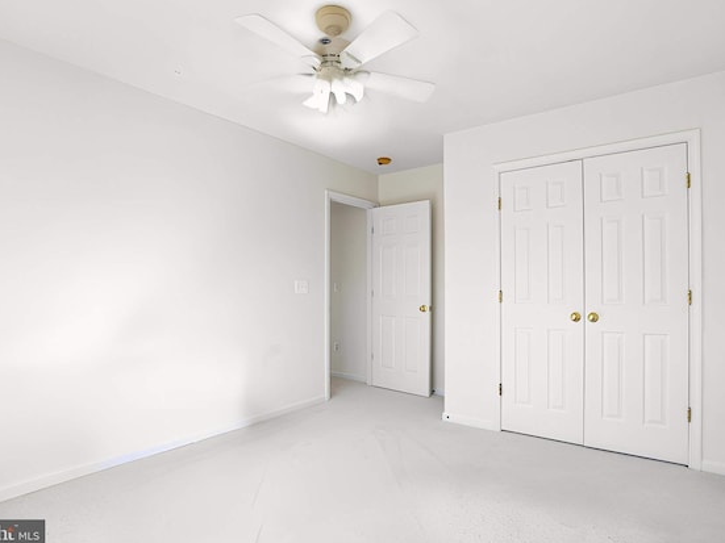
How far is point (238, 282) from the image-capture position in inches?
138

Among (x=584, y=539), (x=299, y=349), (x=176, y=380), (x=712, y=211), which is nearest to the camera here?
(x=584, y=539)

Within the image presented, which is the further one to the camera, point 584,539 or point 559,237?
point 559,237

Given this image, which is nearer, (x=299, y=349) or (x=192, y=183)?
(x=192, y=183)

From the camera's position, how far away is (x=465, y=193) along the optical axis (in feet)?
11.7

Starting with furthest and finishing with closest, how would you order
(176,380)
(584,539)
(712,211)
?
(176,380) > (712,211) > (584,539)

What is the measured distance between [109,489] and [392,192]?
384 cm

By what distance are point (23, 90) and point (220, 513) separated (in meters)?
2.58

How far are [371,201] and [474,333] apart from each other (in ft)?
7.03

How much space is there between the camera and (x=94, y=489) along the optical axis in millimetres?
2429

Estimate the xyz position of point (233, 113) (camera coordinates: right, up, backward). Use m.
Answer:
(-1.02, 1.25, -3.30)

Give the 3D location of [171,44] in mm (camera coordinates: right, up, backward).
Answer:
(-1061, 1271, -2331)

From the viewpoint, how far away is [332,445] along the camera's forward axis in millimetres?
3052

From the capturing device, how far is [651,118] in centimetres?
274

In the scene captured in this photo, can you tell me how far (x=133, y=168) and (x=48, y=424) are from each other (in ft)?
5.44

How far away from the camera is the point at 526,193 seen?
3268 millimetres

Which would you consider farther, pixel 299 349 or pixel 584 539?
pixel 299 349

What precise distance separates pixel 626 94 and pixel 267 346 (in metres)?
3.41

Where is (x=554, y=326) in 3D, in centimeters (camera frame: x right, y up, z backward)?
(148, -42, -313)

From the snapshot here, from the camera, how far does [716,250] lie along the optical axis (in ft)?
8.24

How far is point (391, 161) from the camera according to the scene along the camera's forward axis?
4.47 m

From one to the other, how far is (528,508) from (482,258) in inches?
74.5

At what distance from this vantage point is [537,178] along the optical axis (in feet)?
10.6
